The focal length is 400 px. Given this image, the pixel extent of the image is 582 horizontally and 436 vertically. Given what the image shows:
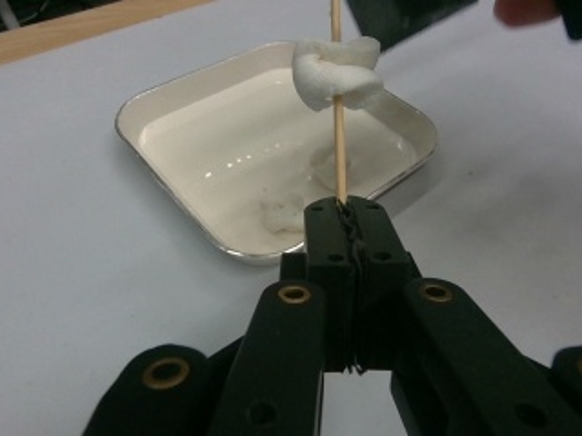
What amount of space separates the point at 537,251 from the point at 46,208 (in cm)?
26.2

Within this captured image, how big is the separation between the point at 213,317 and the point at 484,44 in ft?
1.04

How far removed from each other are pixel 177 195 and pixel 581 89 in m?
0.30

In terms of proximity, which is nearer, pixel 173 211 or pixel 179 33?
pixel 173 211

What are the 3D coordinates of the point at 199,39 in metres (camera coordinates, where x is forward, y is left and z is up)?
(0.329, 0.076, 0.148)

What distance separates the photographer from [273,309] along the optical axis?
0.07 meters

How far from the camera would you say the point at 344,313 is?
0.258ft

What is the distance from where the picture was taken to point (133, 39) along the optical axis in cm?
32.7

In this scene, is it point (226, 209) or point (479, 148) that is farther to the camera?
point (479, 148)

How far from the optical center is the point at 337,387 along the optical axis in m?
0.16

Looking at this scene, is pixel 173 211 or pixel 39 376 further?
pixel 173 211

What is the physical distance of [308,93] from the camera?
0.15 m

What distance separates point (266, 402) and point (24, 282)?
18.5 cm

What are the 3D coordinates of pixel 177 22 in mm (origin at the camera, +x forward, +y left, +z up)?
(345, 99, 170)

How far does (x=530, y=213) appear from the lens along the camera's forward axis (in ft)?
0.71

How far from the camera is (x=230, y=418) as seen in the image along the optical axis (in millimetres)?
48

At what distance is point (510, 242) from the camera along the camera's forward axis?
0.670 feet
